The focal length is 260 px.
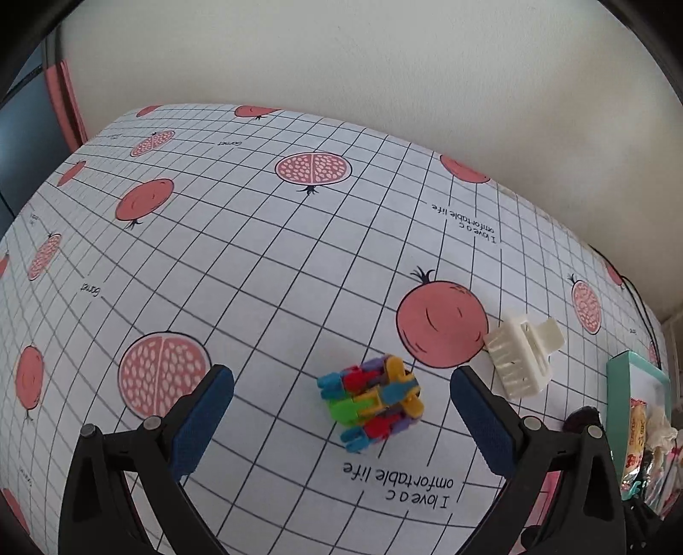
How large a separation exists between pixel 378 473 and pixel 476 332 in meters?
0.111

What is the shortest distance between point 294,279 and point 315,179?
0.357 feet

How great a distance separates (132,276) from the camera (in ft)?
0.504

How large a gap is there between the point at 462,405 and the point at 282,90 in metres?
0.470

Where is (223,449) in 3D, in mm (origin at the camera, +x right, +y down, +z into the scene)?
(-62, 83, 112)

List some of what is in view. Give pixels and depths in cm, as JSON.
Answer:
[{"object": "table", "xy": [265, 265], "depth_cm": 17.0}, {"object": "multicoloured block toy", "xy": [372, 401], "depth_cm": 10.0}]

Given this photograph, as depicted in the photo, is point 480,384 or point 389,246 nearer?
point 480,384

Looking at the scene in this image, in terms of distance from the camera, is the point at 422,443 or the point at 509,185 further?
the point at 509,185

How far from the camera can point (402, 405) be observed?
106mm

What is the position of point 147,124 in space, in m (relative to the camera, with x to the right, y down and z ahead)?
(-0.334, -0.291, 0.287)

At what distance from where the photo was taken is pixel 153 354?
13.0cm

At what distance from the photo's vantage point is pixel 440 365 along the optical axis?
0.148 m

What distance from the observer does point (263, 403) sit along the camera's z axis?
12.8 centimetres

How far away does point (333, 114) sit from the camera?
34.1 cm

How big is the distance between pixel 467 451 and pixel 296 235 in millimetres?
184

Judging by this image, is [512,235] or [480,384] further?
[512,235]

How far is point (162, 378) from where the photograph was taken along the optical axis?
0.125m

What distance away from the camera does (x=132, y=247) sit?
0.166m
